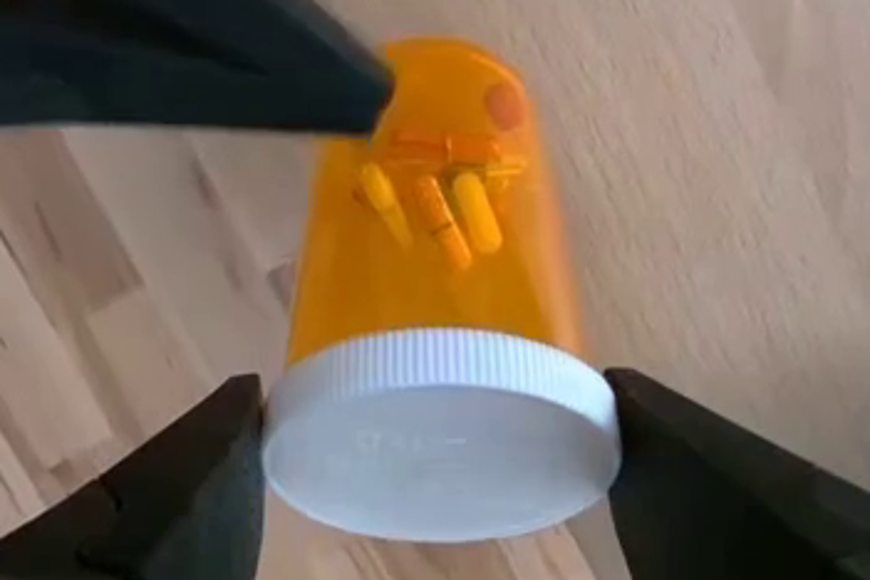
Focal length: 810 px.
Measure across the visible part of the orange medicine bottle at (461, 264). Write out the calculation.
Physical size ≈ 7.7 cm
Endpoints: (433, 541), (484, 51)
Size in pixels = √((484 − 433)² + (541 − 51)²) = 493 px
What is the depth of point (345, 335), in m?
0.10
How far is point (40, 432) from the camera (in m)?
0.33
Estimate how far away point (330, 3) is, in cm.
15.9
